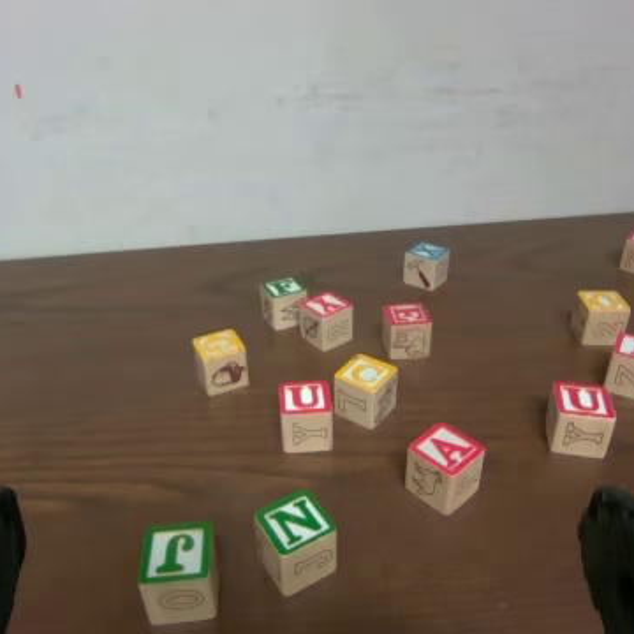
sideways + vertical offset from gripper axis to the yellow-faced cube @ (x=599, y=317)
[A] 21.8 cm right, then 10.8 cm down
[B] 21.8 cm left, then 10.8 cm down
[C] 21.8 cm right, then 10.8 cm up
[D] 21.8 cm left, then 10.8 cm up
[A] 21.8 cm right, then 10.8 cm down
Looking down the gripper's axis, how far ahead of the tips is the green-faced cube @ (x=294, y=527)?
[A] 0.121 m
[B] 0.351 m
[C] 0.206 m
[A] 0.121 m
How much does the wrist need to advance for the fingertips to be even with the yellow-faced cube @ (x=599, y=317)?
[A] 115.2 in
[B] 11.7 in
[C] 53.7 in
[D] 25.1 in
[B] 11.7 in
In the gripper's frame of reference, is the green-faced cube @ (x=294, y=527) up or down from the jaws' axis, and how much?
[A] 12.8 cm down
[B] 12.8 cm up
[A] 12.8 cm down
